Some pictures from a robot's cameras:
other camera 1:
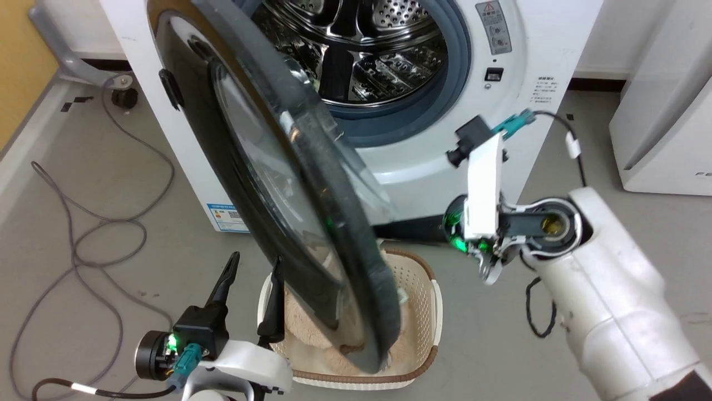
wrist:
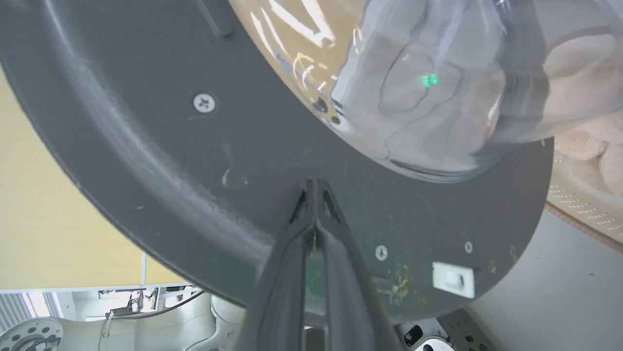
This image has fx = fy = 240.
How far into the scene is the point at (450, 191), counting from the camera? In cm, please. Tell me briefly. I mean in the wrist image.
Roughly 15.2 cm from the viewpoint.
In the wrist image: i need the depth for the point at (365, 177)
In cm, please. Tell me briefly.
Roughly 12.7 cm from the viewpoint.
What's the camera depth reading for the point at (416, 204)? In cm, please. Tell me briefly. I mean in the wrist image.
Roughly 14.0 cm.
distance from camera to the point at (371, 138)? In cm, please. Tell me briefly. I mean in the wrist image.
13.2 cm from the camera.
